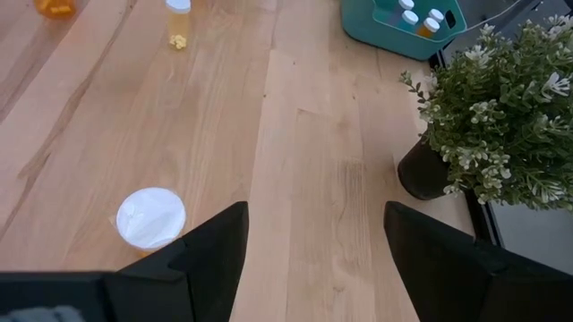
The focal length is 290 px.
Operator: How far from the camera would you say the surface at column 514, row 197 is (centimeters)?
Robot: 23.9 cm
Operator: How far from the camera would you say the surface at column 458, row 209 is (centimeters)?
Robot: 38.6 cm
Operator: How far from the camera would you say the surface at column 224, row 150 is (centimeters)?
Robot: 31.9 cm
